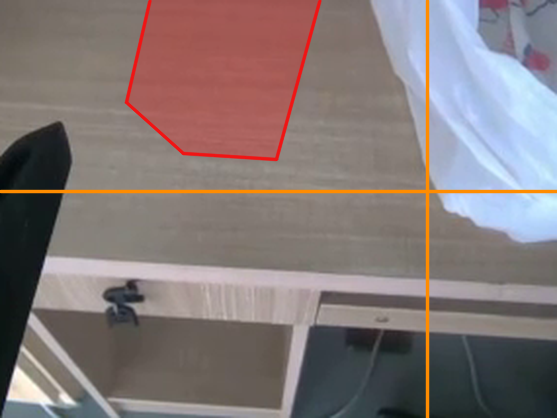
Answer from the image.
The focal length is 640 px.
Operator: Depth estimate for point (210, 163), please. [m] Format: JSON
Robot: {"estimate_m": 0.465}
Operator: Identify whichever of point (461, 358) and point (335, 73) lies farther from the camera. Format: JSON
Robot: {"estimate": "point (461, 358)"}
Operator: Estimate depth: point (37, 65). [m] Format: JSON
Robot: {"estimate_m": 0.502}
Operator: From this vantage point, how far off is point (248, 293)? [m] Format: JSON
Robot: {"estimate_m": 0.498}
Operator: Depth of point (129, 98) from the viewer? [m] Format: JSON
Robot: {"estimate_m": 0.491}
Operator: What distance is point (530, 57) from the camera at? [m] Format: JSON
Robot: {"estimate_m": 0.525}
